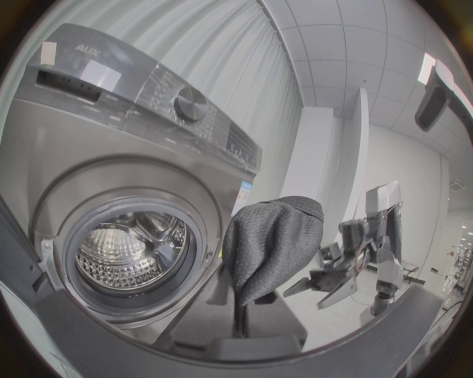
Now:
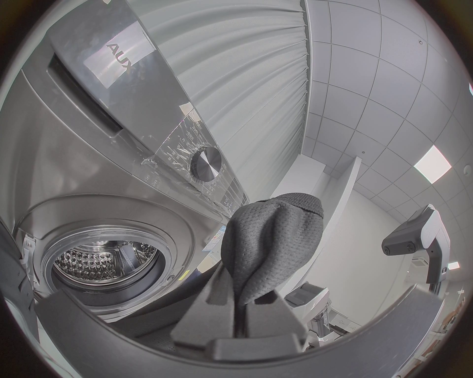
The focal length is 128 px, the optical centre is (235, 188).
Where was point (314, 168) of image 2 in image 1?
[323, 115]
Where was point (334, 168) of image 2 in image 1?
[343, 108]
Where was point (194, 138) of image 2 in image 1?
[168, 84]
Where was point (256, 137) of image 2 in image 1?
[250, 102]
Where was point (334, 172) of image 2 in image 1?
[344, 113]
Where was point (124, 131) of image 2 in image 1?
[103, 94]
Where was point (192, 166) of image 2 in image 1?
[176, 109]
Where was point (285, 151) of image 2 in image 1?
[287, 108]
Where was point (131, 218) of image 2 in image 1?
[136, 185]
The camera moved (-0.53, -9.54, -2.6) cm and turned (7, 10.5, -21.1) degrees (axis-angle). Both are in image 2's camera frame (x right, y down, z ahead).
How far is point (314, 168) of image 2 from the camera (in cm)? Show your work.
In image 1: (323, 115)
Lens distortion: too large to triangulate
Depth by eye: about 268.1 cm
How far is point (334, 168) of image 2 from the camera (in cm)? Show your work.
In image 1: (343, 108)
Lens distortion: too large to triangulate
Depth by eye: about 246.0 cm
